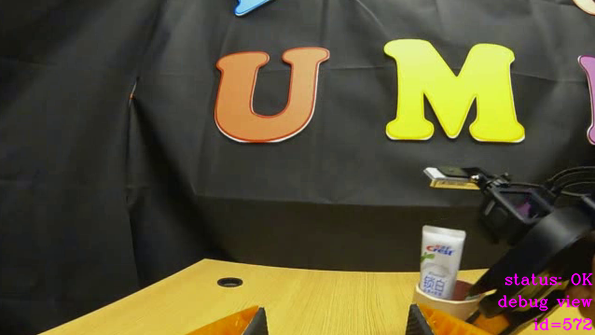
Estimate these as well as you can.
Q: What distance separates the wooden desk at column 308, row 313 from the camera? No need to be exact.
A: 42 centimetres
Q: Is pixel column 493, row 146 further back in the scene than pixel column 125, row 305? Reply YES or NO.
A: YES
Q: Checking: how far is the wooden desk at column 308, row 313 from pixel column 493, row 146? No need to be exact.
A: 58 centimetres
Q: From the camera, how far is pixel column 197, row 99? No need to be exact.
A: 73 centimetres
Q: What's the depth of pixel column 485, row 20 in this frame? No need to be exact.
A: 62 centimetres
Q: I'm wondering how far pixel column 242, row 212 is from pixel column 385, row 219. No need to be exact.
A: 33 centimetres
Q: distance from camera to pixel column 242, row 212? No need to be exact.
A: 70 centimetres
